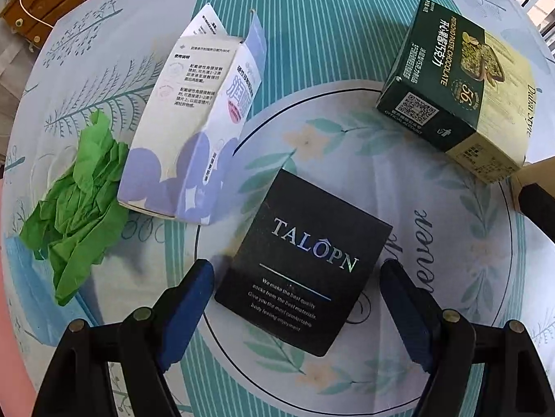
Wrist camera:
Give me the width of the black TALOPN box, please. Report lengths in centimeters. Answer: Looks like 6 cm.
In this picture, how far from the camera is the white-and-purple carton? Report lengths in centimeters. Answer: 9 cm.
